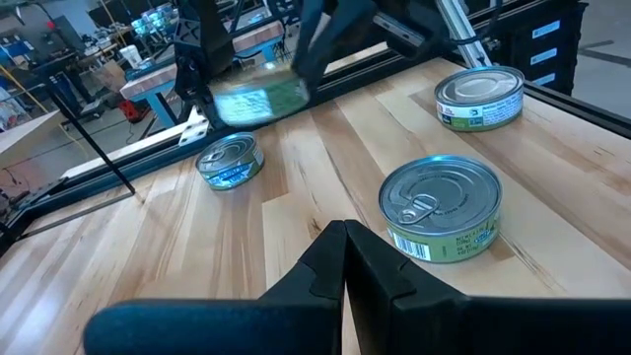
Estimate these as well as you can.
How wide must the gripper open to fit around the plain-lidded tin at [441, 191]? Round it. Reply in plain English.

A gripper closing on the plain-lidded tin at [441, 191] needs an opening of about 8 centimetres.

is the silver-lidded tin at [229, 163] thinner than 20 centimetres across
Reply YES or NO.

YES

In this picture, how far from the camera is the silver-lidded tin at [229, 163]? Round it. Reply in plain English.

The distance from the camera to the silver-lidded tin at [229, 163] is 39 centimetres.

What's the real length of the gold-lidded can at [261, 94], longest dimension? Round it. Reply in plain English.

The physical length of the gold-lidded can at [261, 94] comes to roughly 8 centimetres.

